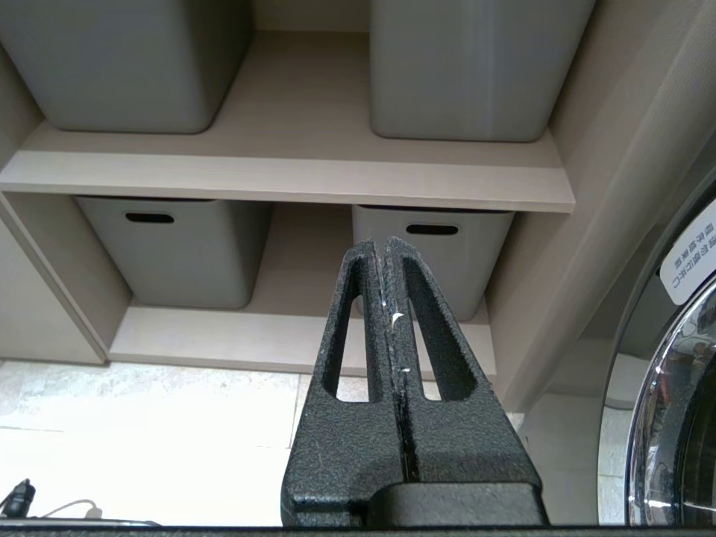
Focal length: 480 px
Prompt: Work out how far the surface at (155, 181) is from the camera's viewpoint. Use a full sentence.
Response: The depth of the surface at (155, 181) is 0.582 m.

Prompt: does the surface at (291, 230) sit closer to the lens than the surface at (593, 366) does
Response: no

Prompt: how far the surface at (448, 250) from the surface at (155, 181)
Use a full sentence.
Response: Measured point to point, the surface at (448, 250) and the surface at (155, 181) are 0.450 m apart.

Prompt: What's the camera depth reading for the surface at (565, 280)? Use a full sentence.
Response: The surface at (565, 280) is at a depth of 0.613 m.

